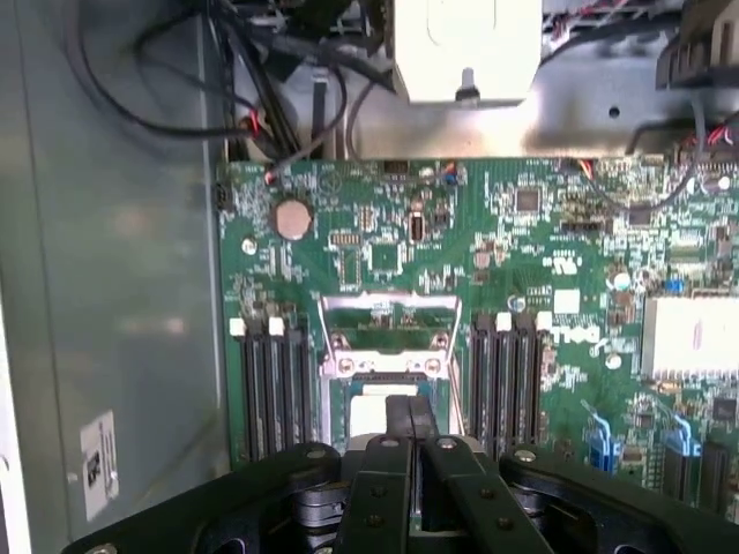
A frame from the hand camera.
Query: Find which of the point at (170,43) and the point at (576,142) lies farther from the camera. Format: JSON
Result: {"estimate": "point at (576,142)"}
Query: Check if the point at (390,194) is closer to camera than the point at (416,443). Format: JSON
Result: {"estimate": false}
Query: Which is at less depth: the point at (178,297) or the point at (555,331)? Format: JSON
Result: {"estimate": "point at (178,297)"}
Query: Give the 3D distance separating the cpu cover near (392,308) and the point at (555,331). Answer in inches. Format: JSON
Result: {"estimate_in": 3.5}
